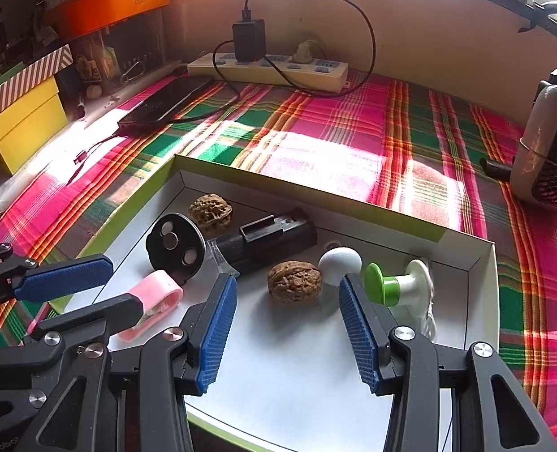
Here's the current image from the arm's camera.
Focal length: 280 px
Between the spot at <329, 202> and the white tray at <296, 364>, the object deeper in the scene is the spot at <329, 202>.
The spot at <187, 23> and the black disc at <175, 247> differ in depth, and the closer of them is the black disc at <175, 247>.
Relative to the camera, the power strip at <266, 69> sits at a depth of 353 mm.
Along the camera's viewing axis, the white knob at <339, 263> is 152 mm out.
The dark phone at <166, 99> has a depth from the camera of 325 mm.
Measured from the camera, the spot at <80, 316> is 88 mm away.
The distance from the camera to the black cylinder at <269, 238> is 165 mm.
The distance between the lens and the spot at <355, 200> is 166 mm.
